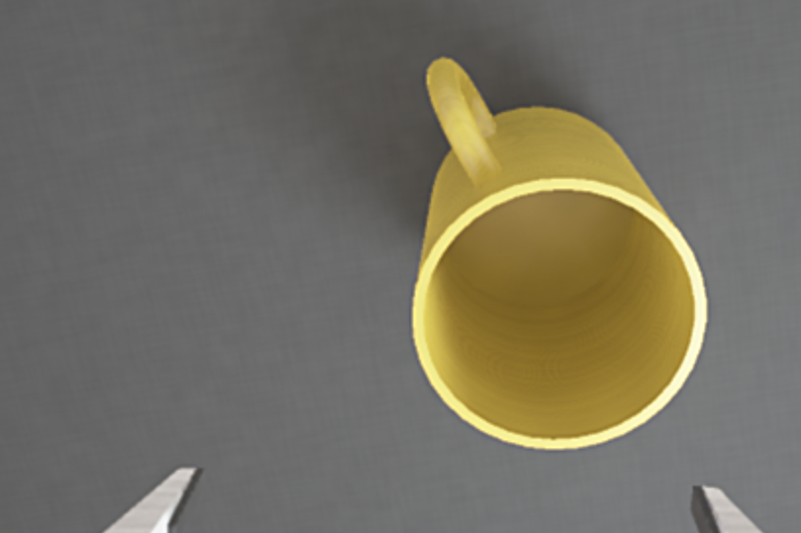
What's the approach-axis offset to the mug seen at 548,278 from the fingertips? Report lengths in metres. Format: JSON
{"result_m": 0.222}

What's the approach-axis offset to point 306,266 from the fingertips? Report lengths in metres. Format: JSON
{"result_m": 0.226}

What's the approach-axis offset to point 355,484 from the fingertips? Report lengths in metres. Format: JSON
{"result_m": 0.226}

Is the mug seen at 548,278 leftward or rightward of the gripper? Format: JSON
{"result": "right"}

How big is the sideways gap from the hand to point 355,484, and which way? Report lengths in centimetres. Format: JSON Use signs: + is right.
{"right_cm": -5.2}

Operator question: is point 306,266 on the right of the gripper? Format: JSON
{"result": false}

